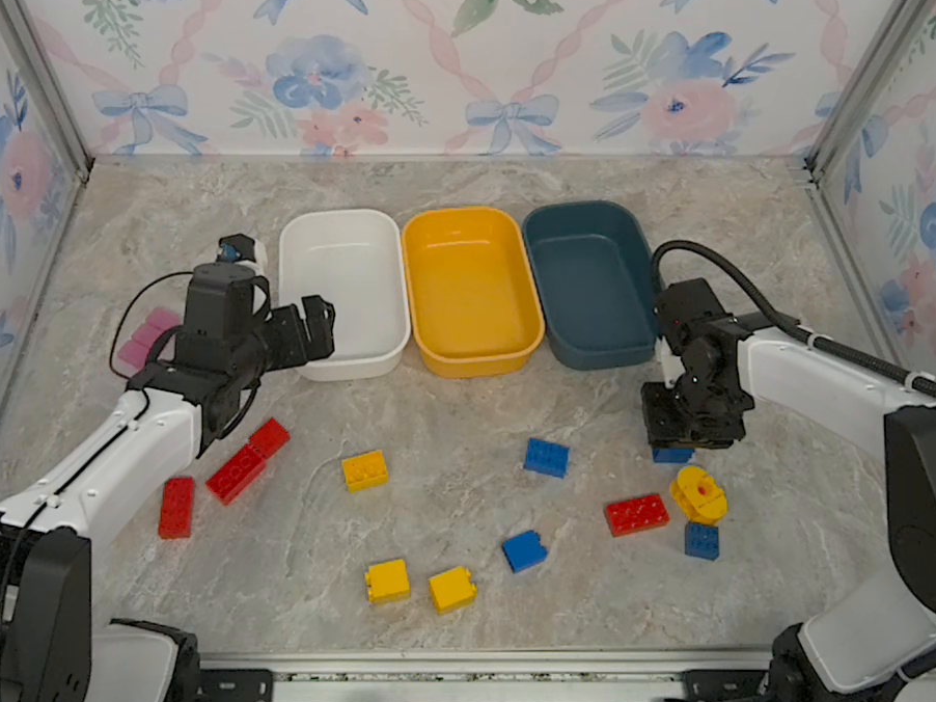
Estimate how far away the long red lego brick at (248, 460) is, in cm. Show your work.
True size: about 11.3 cm
Edges: (214, 494), (283, 425)
Size in the image = sqrt((283 - 214)^2 + (494 - 425)^2) = 98 px
Focal length: about 770 px
Depth = focal length * true size / size in the image = 770 * 11.3 / 98 = 88.8 cm
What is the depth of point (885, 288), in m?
1.120
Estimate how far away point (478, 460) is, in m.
0.920
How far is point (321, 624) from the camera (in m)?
0.809
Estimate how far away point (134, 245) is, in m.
1.128
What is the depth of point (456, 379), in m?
0.986
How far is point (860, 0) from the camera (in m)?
1.046
